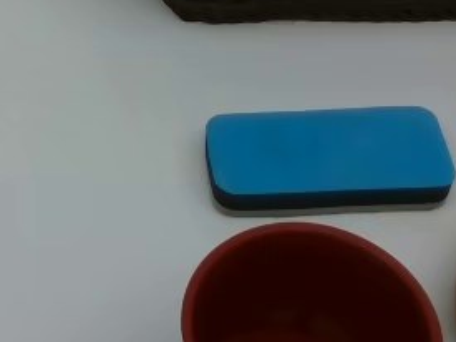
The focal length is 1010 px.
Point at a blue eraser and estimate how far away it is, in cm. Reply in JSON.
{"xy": [286, 161], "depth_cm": 47.8}
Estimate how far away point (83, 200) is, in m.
0.482
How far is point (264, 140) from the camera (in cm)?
48.5
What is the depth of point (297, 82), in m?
0.539
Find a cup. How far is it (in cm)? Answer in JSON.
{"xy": [312, 336], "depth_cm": 40.3}
